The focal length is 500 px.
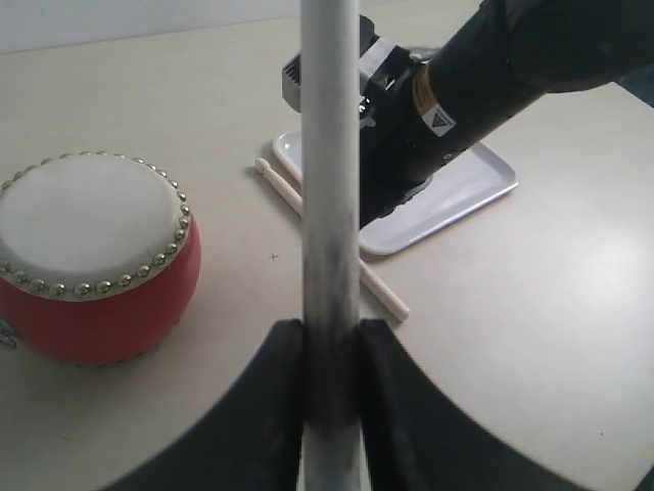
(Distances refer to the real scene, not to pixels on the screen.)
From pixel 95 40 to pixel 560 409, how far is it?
647 mm

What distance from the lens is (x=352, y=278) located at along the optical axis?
10.8 centimetres

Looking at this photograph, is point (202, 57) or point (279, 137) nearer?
point (279, 137)

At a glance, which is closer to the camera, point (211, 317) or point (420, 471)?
point (420, 471)

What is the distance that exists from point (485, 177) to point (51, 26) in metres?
0.539

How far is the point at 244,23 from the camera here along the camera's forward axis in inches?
29.07

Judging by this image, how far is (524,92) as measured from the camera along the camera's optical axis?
0.248 meters

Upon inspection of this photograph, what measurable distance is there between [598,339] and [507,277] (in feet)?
0.314

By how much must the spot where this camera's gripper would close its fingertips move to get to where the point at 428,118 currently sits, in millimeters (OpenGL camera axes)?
(57, 91, -166)

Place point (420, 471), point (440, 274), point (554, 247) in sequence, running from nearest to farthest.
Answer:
point (420, 471) < point (440, 274) < point (554, 247)

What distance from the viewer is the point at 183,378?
0.370 m

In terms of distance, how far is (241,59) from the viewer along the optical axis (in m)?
0.673

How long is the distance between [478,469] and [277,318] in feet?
1.197

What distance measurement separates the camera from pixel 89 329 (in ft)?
1.012

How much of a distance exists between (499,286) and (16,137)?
494 millimetres

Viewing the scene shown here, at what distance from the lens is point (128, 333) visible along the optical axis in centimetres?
32.7

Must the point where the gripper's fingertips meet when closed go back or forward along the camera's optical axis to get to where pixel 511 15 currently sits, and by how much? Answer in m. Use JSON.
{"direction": "forward", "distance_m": 0.107}

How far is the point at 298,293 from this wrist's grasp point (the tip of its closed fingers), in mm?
323

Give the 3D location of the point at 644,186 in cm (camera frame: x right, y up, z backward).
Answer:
(41.7, 4.6, -66.3)

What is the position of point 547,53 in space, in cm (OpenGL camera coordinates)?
(9.5, 7.2, -21.7)

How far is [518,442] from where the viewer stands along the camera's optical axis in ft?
1.283

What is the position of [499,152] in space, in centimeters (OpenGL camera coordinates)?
(22.3, 8.8, -64.8)

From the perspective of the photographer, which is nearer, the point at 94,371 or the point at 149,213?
the point at 149,213

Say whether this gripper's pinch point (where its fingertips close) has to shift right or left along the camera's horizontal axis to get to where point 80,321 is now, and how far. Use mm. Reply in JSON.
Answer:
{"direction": "left", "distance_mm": 147}

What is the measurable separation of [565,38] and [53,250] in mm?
287

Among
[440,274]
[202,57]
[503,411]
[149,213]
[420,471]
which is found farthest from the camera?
[202,57]

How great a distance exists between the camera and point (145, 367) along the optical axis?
14.58 inches
